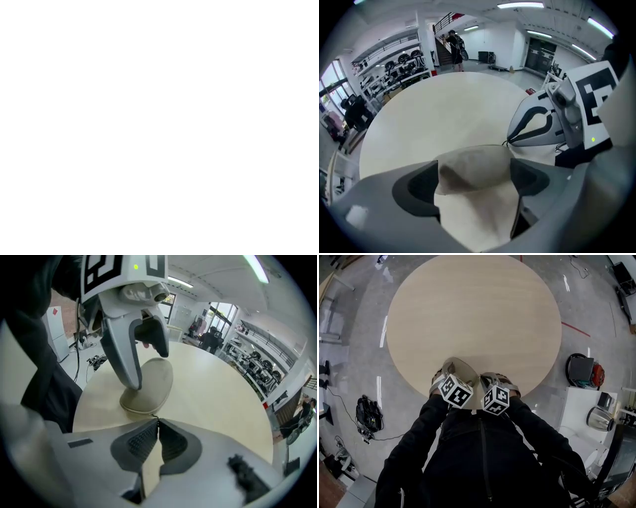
farther one between the surface at [190, 339] and the surface at [211, 346] ... The surface at [190, 339]
depth to the surface at [225, 420] ... 16 cm
depth of the surface at [225, 369] ... 44 cm
the surface at [179, 373] depth (from camera) ... 26 cm
proximity winner the surface at [122, 393] vs the surface at [113, 415] ... The surface at [113, 415]
direct distance the surface at [190, 339]–the surface at [225, 420] ... 519 cm
est. distance the surface at [122, 393] to the surface at [179, 373] ... 19 cm
